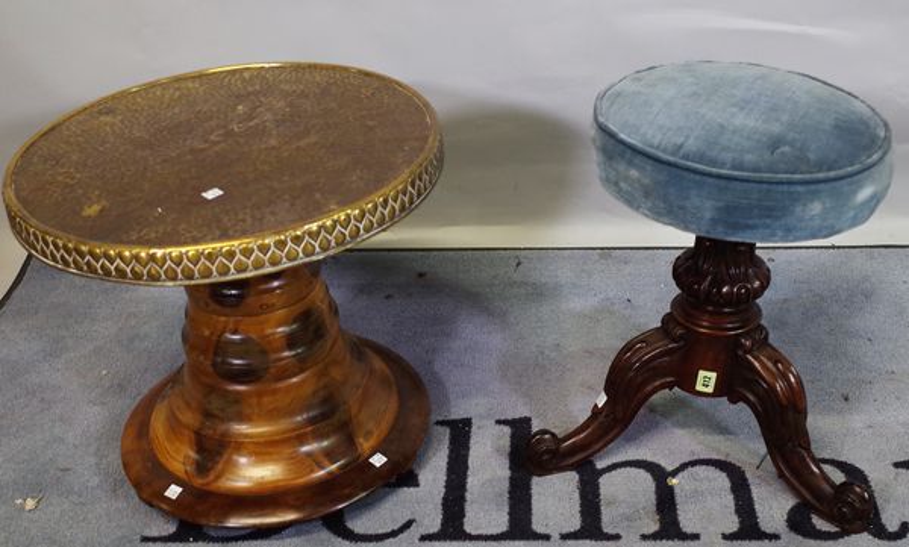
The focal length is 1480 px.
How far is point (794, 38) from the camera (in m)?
2.24
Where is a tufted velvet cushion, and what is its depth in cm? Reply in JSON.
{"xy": [743, 150], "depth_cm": 161.9}
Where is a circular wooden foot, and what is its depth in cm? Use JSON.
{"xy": [271, 411], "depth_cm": 191.8}
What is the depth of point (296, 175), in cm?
171.6
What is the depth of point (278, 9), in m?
2.26
